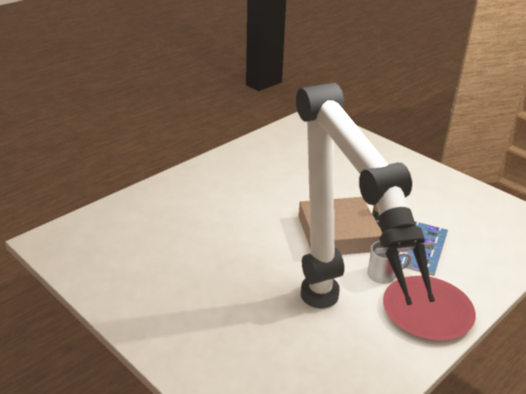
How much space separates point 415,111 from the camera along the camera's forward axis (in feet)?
12.783

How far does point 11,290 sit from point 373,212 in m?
1.486

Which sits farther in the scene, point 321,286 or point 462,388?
point 462,388

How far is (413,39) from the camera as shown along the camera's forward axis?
16.102 feet

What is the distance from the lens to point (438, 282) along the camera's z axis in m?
1.674

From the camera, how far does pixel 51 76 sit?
4147 millimetres

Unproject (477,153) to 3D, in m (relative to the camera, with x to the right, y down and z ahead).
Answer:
(1.042, -0.209, 3.097)

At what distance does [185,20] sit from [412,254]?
12.598 ft

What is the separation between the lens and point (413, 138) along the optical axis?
361.3 cm

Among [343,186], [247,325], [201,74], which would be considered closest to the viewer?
[247,325]

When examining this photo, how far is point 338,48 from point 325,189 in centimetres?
343.3

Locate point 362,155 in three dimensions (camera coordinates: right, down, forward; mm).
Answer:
(204, -86, 1319)

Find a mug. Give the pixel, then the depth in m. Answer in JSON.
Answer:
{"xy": [382, 267], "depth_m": 1.653}

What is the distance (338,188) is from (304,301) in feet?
1.800

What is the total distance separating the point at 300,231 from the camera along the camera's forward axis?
6.110 feet

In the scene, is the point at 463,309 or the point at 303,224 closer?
the point at 463,309

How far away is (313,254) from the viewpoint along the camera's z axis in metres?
1.549

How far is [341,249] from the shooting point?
1765 mm
